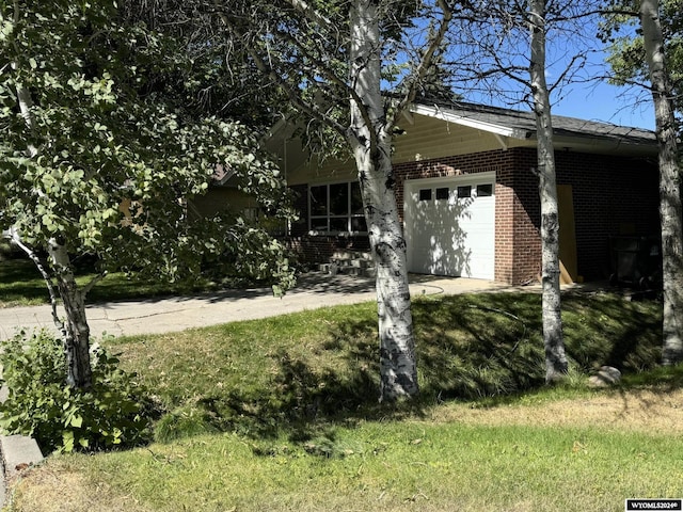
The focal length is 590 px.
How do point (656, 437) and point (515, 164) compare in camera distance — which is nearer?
point (656, 437)

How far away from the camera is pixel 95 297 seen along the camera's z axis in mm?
12289

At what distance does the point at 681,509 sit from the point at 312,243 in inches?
613

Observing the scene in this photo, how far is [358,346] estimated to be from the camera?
897 cm

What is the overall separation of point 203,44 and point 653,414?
7.17 meters

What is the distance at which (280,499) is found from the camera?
3.61 metres

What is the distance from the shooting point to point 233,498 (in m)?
3.65

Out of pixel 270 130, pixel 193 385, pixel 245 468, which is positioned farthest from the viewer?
pixel 270 130

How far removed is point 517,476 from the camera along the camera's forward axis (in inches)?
153

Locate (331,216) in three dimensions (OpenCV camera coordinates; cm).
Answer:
(-31, -123, 1814)

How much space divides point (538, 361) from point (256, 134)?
5.95m

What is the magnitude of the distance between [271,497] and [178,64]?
4012 millimetres

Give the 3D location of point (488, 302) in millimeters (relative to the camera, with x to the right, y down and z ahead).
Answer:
(2669, 844, 10727)

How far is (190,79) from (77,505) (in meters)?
10.2

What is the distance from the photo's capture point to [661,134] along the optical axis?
8.62 m

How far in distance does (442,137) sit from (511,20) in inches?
326

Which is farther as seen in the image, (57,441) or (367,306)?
(367,306)

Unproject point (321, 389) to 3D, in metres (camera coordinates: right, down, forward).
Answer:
(-0.27, 1.84, 8.11)

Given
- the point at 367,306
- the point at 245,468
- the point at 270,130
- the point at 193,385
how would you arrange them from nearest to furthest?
1. the point at 245,468
2. the point at 193,385
3. the point at 367,306
4. the point at 270,130

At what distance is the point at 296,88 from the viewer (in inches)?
355

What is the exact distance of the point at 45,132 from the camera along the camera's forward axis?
3.95 metres

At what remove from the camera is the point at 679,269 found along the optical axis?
8.61 meters
